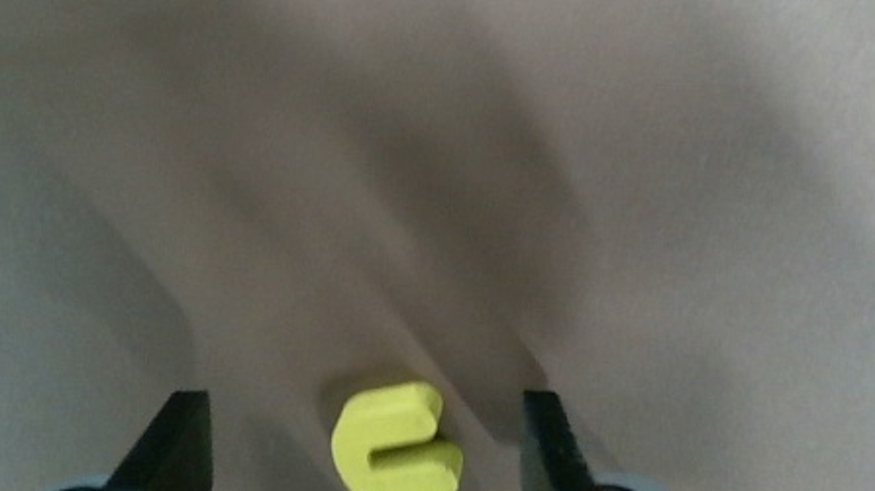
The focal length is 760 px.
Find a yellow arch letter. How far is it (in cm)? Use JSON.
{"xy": [397, 448], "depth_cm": 16.1}
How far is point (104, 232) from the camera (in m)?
0.158
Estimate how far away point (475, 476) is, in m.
0.161
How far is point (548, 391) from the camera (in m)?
0.151
